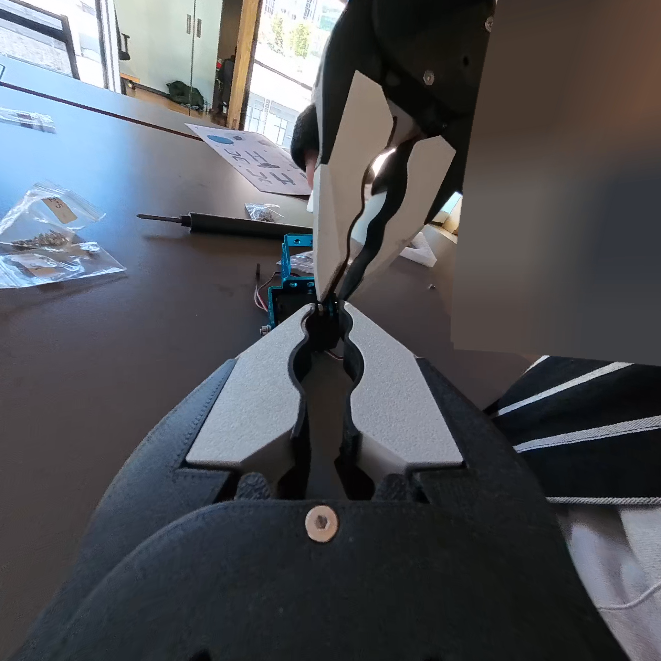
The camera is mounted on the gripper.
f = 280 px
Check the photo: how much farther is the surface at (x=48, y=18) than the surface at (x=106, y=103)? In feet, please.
Approximately 3.3 feet.
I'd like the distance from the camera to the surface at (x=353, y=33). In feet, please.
About 0.4 feet.
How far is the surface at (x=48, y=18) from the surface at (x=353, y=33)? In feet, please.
Around 8.2 feet.
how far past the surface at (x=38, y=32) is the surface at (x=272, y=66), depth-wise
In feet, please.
My estimate is 5.1 feet.
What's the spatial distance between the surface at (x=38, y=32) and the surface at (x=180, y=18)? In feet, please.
They're about 9.5 feet apart.
